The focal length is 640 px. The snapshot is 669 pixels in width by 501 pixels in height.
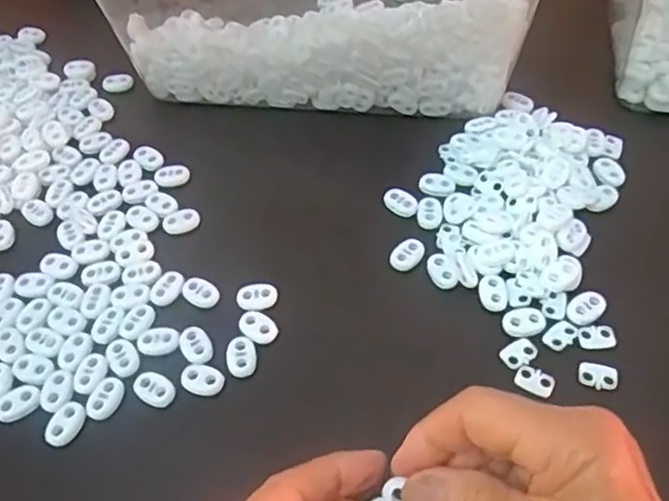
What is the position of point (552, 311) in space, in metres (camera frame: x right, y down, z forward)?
(0.119, 0.033, 0.350)

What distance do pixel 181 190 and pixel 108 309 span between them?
0.097m

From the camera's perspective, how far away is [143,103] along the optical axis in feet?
1.576

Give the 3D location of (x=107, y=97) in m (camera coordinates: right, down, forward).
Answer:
(-0.169, -0.114, 0.481)

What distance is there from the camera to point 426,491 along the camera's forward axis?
238mm

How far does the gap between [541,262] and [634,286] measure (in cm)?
7.0

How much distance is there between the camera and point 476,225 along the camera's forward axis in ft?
1.242

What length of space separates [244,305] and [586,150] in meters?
0.239

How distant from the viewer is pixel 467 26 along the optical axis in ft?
1.259

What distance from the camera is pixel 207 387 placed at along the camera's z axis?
0.330m

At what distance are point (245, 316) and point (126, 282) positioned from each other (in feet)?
0.246

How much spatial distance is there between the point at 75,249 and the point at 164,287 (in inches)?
2.58

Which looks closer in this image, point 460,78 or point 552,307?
point 552,307

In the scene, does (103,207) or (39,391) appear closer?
(39,391)

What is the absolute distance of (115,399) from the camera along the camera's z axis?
330 millimetres

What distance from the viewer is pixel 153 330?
350 millimetres

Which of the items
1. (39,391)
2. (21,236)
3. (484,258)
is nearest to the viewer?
(39,391)

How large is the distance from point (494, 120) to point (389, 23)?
100mm

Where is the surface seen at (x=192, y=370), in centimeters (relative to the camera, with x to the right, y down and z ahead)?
(-7.4, 6.2, 33.5)

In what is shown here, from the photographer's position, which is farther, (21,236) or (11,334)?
(21,236)

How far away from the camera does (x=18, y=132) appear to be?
442mm

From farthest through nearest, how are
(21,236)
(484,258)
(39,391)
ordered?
(21,236)
(484,258)
(39,391)

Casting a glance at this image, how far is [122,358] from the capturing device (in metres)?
0.342
